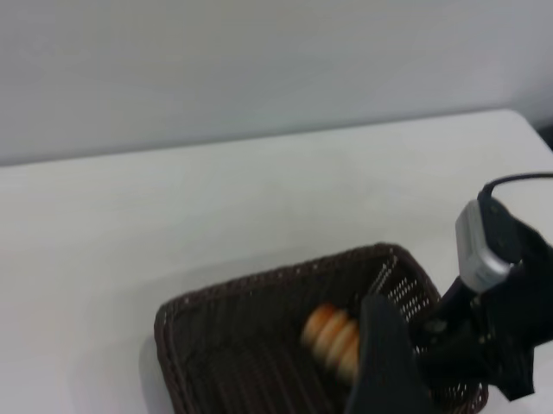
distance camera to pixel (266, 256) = 67.3 centimeters.
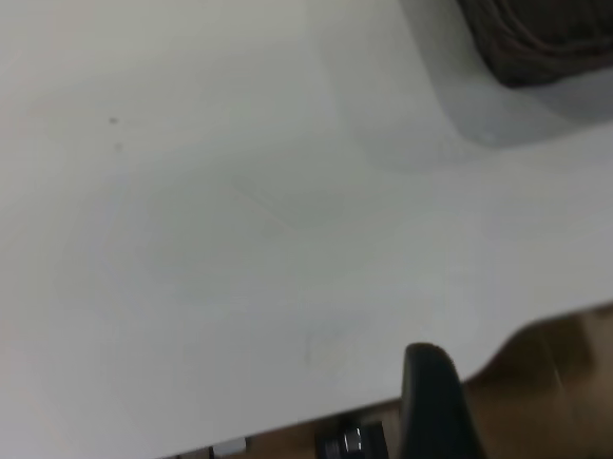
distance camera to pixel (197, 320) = 42.1 centimeters.
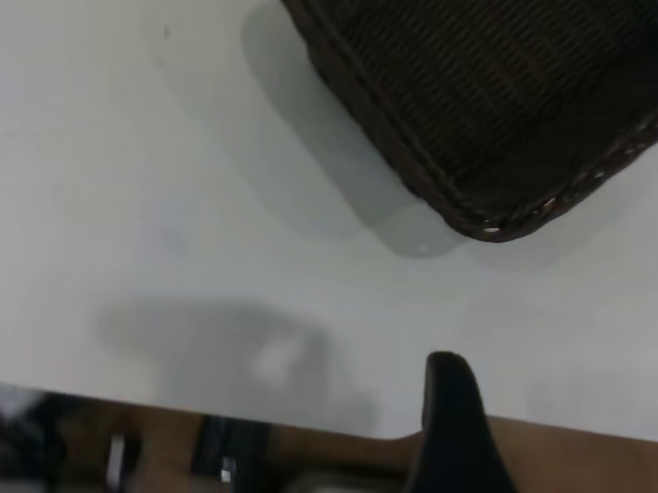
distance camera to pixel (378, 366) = 39.5 centimeters.
